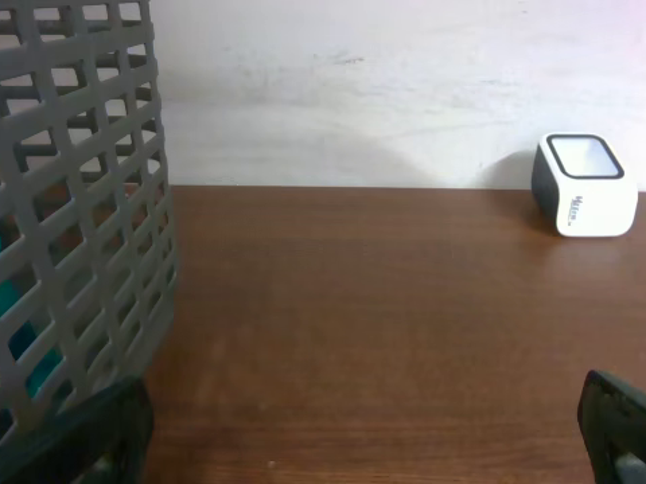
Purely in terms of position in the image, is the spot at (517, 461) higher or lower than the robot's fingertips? lower
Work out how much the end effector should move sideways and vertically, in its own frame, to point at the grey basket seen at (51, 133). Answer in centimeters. 13.9 left; 3.2 up
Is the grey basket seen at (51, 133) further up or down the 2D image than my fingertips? up
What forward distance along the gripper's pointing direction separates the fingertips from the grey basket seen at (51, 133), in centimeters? 12.1
